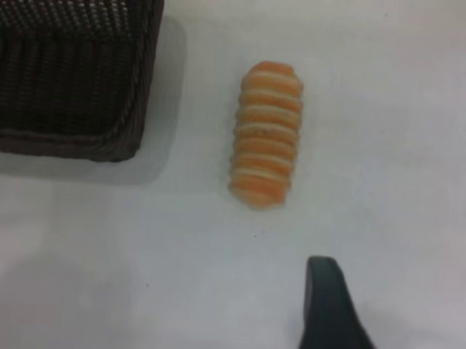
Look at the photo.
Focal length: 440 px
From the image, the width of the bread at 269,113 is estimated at 6.1 centimeters.
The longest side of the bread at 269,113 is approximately 14.8 centimeters.
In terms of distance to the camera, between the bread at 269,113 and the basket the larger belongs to the basket.
